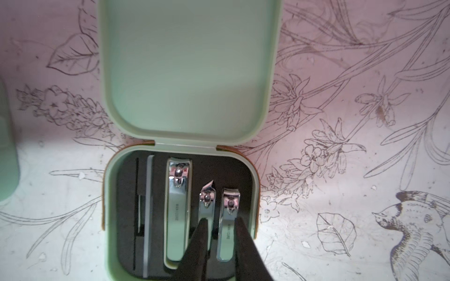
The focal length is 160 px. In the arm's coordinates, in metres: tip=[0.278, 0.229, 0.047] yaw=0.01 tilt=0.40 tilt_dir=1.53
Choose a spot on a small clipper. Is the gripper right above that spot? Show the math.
Small clipper: at (232, 195)
Spot straight below the gripper: (222, 207)
Offset right in the image: about 0.007 m
Offset up in the image: about 0.009 m
Image right, in the arm's axes = (cos(yaw), sin(yaw)) = (cos(0.01), sin(0.01)) = (1.000, 0.010)
Image up, in the arm's axes = (-sin(yaw), cos(yaw)) = (-0.010, 1.000)
Move = offset right * image right + offset up * image up = 0.007 * (1.000, 0.010) + 0.009 * (-0.010, 1.000) = (0.007, 0.009) m
Target = tip + move = (0.278, 0.229) + (0.007, 0.009) = (0.285, 0.238) m
Distance to move = sqrt(0.007^2 + 0.009^2) = 0.011 m
Lined up (within 0.02 m)? 0.011 < 0.02, so yes
